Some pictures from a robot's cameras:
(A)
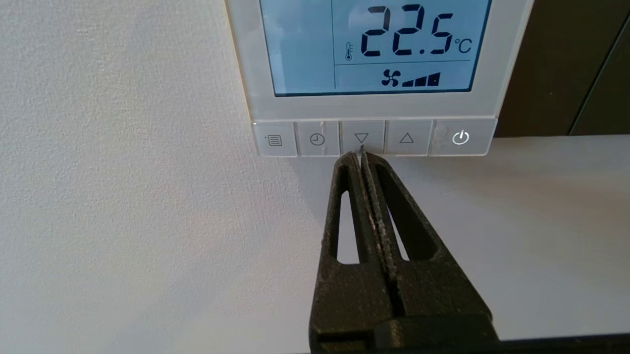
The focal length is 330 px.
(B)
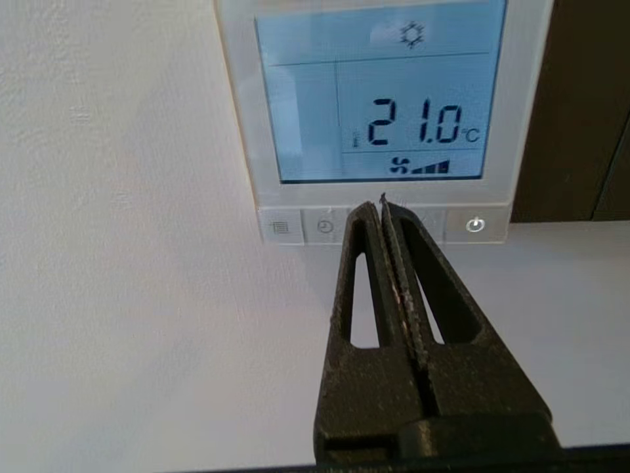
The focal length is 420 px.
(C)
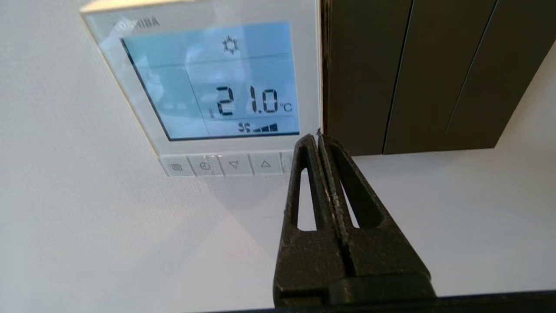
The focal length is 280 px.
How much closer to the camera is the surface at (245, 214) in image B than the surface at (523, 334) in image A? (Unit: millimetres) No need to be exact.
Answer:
34
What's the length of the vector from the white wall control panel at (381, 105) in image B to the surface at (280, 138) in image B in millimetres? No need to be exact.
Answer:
32
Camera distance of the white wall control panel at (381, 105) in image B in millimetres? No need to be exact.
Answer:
123
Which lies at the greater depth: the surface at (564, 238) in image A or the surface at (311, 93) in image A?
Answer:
surface at (564, 238) in image A
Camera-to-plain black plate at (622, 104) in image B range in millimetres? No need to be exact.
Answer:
120
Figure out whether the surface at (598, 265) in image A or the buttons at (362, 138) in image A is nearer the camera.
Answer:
buttons at (362, 138) in image A
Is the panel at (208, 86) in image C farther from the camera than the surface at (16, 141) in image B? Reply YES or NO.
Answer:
NO
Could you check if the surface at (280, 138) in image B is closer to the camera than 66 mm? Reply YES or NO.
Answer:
NO
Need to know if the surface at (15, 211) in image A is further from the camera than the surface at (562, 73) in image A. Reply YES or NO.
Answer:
YES
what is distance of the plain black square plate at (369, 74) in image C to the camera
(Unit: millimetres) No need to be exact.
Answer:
113
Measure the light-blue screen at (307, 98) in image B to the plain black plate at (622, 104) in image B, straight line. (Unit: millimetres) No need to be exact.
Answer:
91
